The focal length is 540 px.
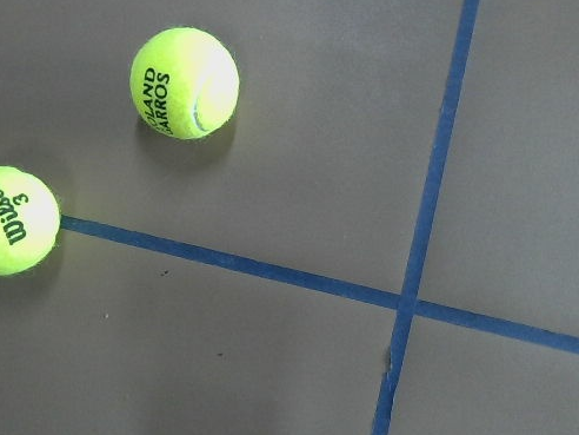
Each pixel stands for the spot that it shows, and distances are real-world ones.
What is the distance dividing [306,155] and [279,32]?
0.293 feet

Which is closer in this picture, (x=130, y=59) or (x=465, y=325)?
(x=465, y=325)

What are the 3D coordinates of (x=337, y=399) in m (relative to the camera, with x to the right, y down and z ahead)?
(0.030, 0.115, 0.349)

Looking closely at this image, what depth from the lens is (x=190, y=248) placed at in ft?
1.190

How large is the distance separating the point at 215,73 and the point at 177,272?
0.134m

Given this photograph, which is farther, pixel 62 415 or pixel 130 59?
pixel 130 59

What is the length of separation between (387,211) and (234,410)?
0.534 ft

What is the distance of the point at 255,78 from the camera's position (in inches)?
14.74

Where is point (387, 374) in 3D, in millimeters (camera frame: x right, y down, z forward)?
(62, 99, 350)

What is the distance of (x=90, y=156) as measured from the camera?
1.221 ft

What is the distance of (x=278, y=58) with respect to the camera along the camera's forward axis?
0.375 metres

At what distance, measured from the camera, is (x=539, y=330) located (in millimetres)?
351

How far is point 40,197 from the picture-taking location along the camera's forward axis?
0.326m

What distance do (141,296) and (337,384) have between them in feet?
0.459

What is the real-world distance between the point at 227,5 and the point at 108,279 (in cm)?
20.8

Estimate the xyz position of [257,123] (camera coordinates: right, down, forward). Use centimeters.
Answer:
(-2.2, -6.4, 37.1)

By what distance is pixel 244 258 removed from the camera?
1.184 ft

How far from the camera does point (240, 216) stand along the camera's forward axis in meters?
0.364

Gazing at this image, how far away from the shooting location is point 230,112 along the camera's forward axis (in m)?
0.338

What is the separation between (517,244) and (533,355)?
7.0cm
